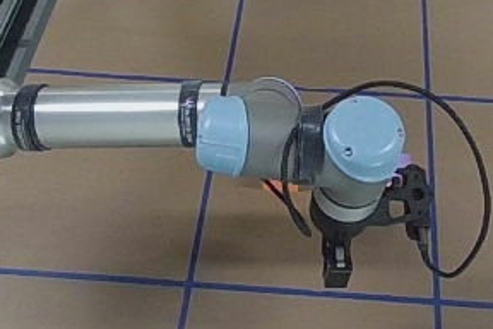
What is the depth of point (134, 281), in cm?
102.1
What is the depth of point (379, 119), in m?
0.580
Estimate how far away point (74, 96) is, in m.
0.722
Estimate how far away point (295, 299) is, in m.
1.007
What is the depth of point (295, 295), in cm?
100.9
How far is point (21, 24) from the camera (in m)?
2.420
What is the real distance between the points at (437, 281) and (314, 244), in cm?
21.0
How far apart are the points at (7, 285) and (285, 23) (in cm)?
71.4
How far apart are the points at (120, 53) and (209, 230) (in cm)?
44.7
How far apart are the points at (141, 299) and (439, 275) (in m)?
0.480
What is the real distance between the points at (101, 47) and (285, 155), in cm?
84.5
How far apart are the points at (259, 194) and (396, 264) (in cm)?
26.4
